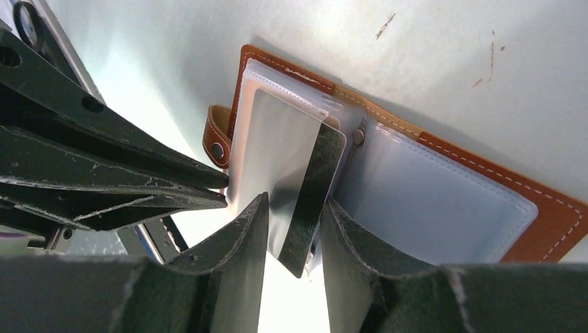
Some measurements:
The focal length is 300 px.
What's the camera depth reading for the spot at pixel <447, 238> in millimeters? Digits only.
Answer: 122
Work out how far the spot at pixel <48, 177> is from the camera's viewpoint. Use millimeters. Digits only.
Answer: 122
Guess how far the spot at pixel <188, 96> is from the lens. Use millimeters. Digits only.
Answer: 208
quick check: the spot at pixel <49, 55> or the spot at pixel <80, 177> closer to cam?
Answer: spot at pixel <80, 177>
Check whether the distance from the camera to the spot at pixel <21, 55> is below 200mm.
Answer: Yes.
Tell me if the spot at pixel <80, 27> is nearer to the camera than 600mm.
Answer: Yes.
